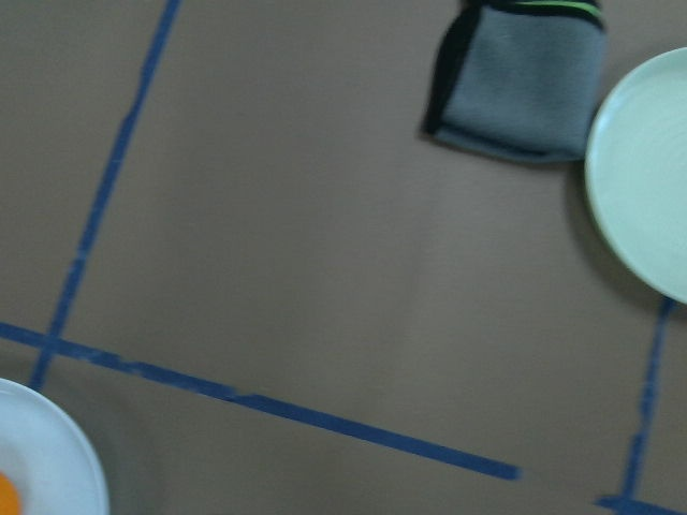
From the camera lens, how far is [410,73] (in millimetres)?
362

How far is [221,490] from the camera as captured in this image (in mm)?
320

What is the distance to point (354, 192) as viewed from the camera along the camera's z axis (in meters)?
0.349

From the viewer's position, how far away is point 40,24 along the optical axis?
1.180 ft

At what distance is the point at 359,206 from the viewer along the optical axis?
34.7 cm

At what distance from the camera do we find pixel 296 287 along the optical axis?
339 mm

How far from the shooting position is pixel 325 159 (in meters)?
0.351

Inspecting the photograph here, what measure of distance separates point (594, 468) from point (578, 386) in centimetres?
5.3

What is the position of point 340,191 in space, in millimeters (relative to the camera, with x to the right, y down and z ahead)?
(-3, -45, 348)

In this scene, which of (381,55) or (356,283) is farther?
(381,55)

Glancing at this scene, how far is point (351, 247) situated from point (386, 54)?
146 mm

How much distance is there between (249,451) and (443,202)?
213 millimetres

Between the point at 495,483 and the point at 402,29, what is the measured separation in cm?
32.4

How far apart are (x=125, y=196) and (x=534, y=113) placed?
0.289 meters

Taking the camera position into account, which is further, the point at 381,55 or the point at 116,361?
the point at 381,55

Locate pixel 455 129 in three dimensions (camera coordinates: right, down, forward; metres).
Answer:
(0.079, -0.090, 0.352)

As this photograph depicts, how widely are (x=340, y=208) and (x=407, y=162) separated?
2.29 inches

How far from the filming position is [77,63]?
14.02 inches

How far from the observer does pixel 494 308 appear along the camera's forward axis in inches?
13.37

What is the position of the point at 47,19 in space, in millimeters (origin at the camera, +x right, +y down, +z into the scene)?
(-217, -172, 360)
